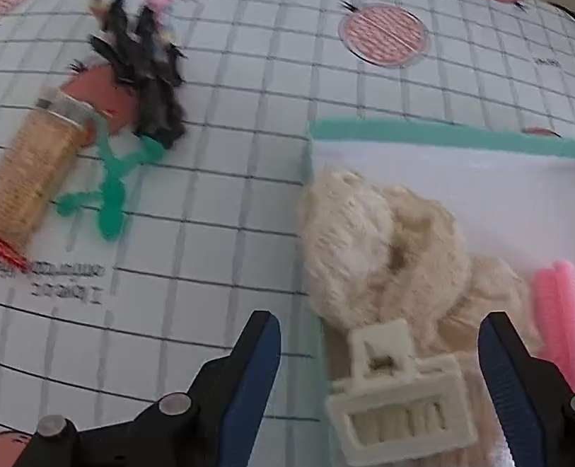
### Of the spot at pixel (141,67) and the spot at pixel (495,279), which has the smaller depth?
[A] the spot at pixel (495,279)
[B] the spot at pixel (141,67)
A

### Which object, the spot at pixel (392,291) or the spot at pixel (553,458), has more distance to the camera?
[A] the spot at pixel (553,458)
[B] the spot at pixel (392,291)
B

### How far away does the spot at pixel (367,256) sit from the point where this was shot?
[A] 34.1 centimetres
[B] 15.8 centimetres
B

### Guess how far the spot at pixel (553,68) is from the lens.
[A] 15.7 centimetres
[B] 8.5 centimetres
[C] 28.8 centimetres
[D] 52.9 centimetres
C

### How far back from the lens is the spot at pixel (466,324)?
[A] 32.8 centimetres
[B] 16.0 centimetres
[C] 7.8 centimetres
B

### how far the spot at pixel (553,68) from the spot at pixel (466,324)
[A] 5.7 centimetres
[B] 12.2 centimetres
[C] 25.9 centimetres
C

### Estimate the true distance between the spot at pixel (367,256) and the spot at pixel (553,458).
[A] 10.7 centimetres
[B] 19.0 centimetres
A

